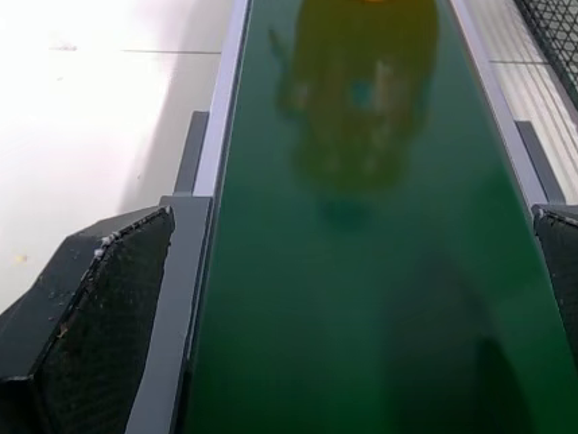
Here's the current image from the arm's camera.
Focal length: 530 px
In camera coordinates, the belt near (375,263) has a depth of 12.8 centimetres.
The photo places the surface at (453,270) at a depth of 12.6 centimetres.
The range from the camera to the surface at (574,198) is 22.7 centimetres.
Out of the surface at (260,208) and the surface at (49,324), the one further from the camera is the surface at (260,208).
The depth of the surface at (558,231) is 9.1 centimetres.
